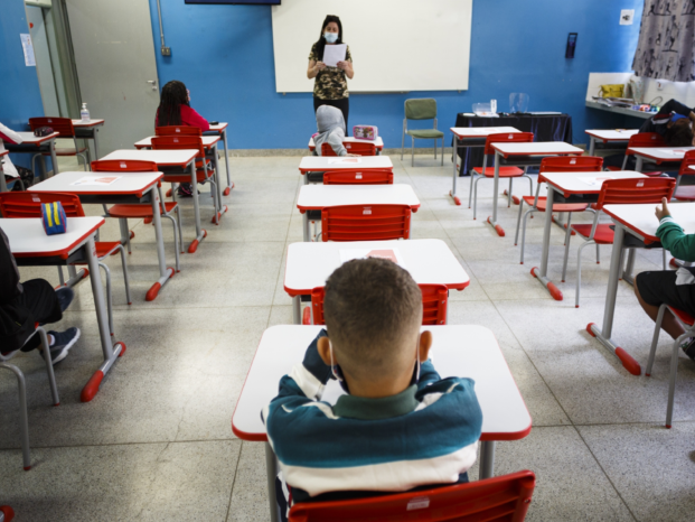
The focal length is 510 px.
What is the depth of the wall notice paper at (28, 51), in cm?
623.0
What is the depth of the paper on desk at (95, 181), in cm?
332.4
